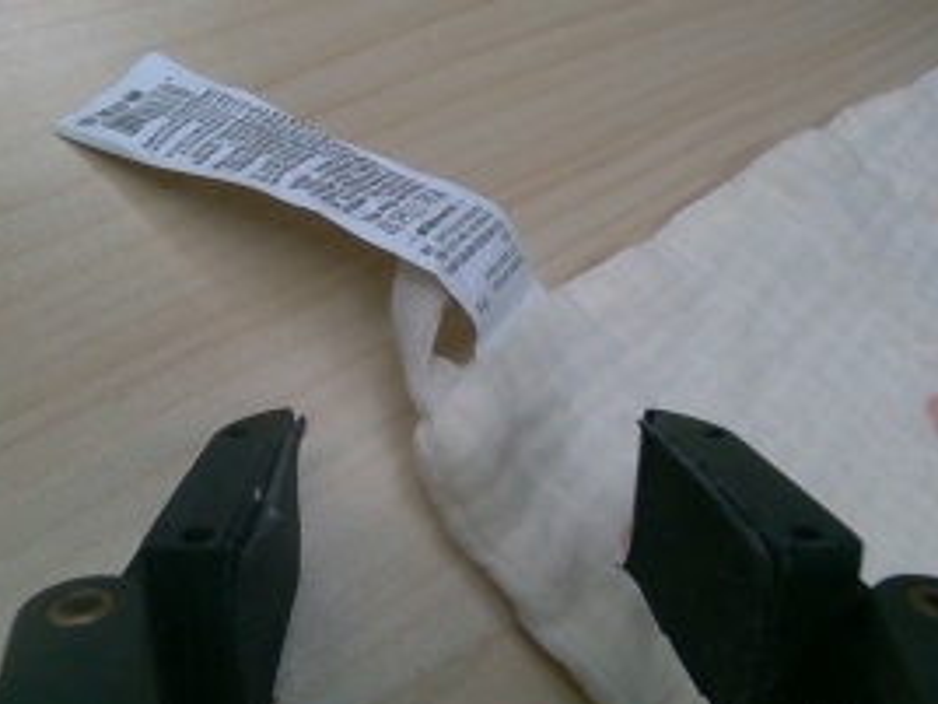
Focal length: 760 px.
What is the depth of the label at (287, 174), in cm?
14.4
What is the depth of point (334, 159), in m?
0.141
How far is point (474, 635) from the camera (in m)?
0.110
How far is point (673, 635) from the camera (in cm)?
8.7
